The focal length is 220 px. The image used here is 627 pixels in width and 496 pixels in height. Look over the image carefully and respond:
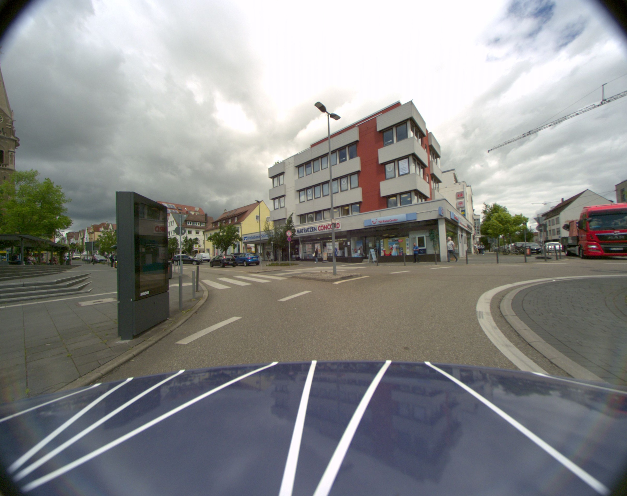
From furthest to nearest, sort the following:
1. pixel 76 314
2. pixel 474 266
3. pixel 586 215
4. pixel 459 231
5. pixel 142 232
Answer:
pixel 142 232 → pixel 459 231 → pixel 586 215 → pixel 474 266 → pixel 76 314

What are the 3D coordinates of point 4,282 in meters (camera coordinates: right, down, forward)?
(-13.17, 1.38, 9.34)

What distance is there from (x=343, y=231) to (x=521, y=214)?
67.0ft

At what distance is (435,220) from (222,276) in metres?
17.2

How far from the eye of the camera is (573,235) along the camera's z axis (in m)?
20.5

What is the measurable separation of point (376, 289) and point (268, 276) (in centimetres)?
751

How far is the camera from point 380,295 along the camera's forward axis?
7.26m

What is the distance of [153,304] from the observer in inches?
178

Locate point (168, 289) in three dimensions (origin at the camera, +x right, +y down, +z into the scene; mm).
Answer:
(-6728, 1801, 10140)

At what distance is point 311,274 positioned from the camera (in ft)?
45.1

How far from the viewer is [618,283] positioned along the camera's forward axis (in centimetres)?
723

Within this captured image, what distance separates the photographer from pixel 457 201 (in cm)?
3653

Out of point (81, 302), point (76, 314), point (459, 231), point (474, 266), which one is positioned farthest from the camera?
point (459, 231)

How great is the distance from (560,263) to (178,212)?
258ft

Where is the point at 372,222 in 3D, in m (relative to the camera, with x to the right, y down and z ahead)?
(5.59, -2.72, 21.16)

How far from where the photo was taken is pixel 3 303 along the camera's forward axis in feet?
24.0

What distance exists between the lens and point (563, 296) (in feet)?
20.3

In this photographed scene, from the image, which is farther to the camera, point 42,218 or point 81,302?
point 42,218

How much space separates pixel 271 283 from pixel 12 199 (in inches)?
2321

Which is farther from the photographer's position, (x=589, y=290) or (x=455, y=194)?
(x=455, y=194)

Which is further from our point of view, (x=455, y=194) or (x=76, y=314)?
(x=455, y=194)

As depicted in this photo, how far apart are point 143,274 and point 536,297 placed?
2211 centimetres

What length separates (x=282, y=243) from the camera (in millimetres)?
23608
